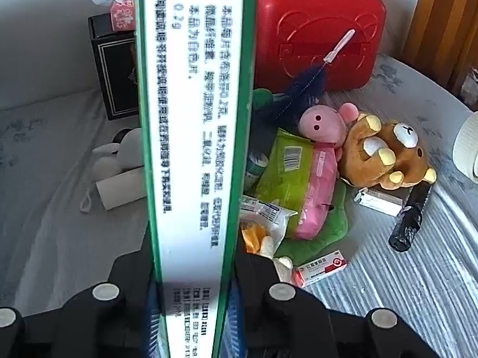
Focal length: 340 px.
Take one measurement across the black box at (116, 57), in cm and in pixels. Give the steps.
Physical size ≈ 20.2 cm
Edge pixels: (107, 13), (128, 116)
Apparent size = √((128 - 107)² + (116 - 13)²) = 105 px
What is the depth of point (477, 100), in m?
0.94
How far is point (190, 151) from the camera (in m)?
0.07
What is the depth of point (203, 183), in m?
0.07
